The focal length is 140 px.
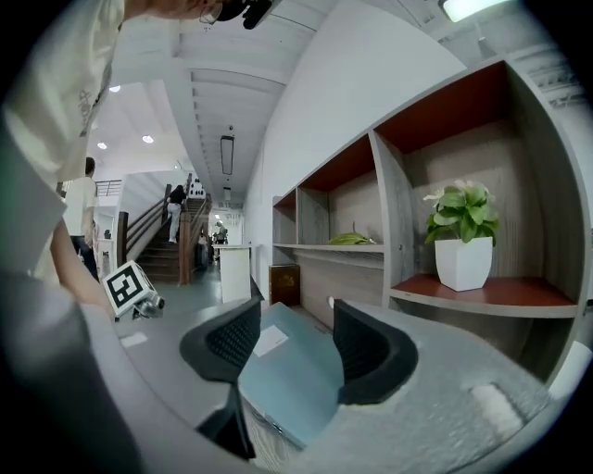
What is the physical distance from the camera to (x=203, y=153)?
88.60 inches

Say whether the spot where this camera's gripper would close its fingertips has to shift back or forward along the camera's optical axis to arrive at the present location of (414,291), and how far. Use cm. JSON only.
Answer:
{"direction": "forward", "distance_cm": 4.5}

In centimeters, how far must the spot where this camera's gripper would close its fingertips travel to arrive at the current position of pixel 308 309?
63.9

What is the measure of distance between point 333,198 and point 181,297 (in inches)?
94.15

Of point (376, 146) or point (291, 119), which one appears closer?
point (376, 146)

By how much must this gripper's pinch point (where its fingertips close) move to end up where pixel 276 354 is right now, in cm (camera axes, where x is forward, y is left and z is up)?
(12.8, 3.5, -20.3)

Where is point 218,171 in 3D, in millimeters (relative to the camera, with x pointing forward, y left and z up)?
(3030, 1931, 1476)

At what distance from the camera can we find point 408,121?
6.26 inches

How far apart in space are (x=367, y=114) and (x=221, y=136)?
6.837 ft

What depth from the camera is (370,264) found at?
13.31 inches

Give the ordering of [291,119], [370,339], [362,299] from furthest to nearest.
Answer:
[291,119]
[362,299]
[370,339]

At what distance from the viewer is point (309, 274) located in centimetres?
64.4

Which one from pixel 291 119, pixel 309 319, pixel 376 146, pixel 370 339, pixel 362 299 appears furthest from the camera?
pixel 291 119

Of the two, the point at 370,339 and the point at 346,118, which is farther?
the point at 346,118

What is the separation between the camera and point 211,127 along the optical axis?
1704mm

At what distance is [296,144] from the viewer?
0.842 m

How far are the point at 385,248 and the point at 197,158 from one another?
3362 mm

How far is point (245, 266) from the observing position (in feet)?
4.303

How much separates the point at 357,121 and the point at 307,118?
467 millimetres

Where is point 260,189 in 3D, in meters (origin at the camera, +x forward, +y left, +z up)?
(1.873, 0.499, 0.590)

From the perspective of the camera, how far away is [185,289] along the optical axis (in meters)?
1.913

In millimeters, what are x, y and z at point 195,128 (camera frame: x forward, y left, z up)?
(1563, 1536, 1580)

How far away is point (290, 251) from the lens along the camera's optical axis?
0.770 m

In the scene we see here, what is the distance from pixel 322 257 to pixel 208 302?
1.886 meters

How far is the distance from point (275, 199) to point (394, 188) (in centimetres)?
62.8

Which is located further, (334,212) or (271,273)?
(271,273)

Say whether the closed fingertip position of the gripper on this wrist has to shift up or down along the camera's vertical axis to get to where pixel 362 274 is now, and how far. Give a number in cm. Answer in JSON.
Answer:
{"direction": "down", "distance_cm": 7.1}
